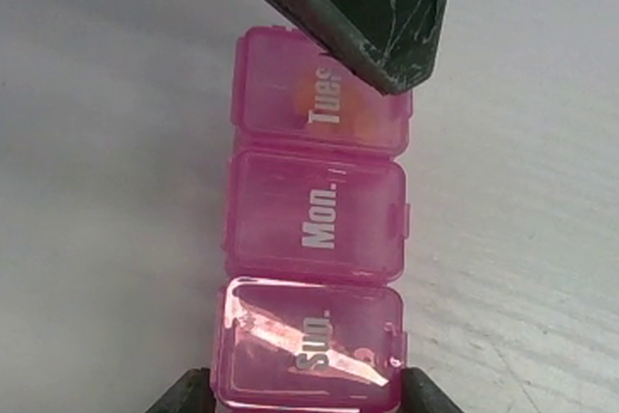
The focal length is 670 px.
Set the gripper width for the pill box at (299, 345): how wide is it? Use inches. approx. 1.0 inches
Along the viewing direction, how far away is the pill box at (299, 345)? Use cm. approx. 13.4 centimeters
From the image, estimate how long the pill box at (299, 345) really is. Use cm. approx. 3.8 centimeters
